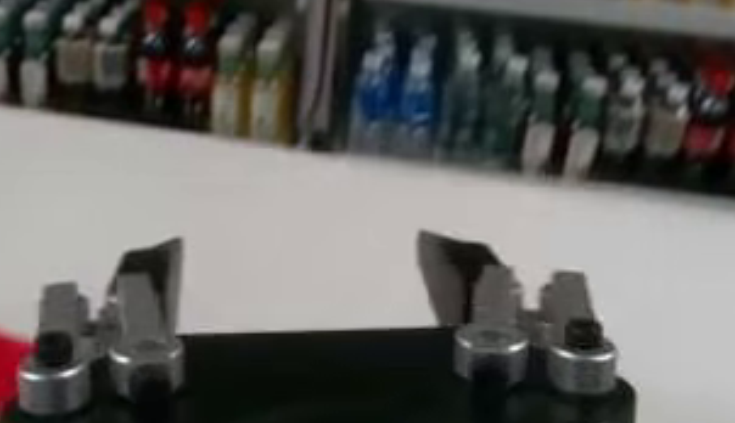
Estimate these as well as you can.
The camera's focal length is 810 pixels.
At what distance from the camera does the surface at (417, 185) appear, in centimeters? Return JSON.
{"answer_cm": 56}
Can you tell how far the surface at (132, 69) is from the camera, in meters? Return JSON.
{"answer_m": 1.42}
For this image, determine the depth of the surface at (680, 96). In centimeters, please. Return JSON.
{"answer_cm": 137}
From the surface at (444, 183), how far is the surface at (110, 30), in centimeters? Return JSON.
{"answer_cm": 100}
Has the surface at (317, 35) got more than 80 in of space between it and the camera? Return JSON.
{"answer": false}
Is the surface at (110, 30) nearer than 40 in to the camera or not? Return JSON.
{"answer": false}
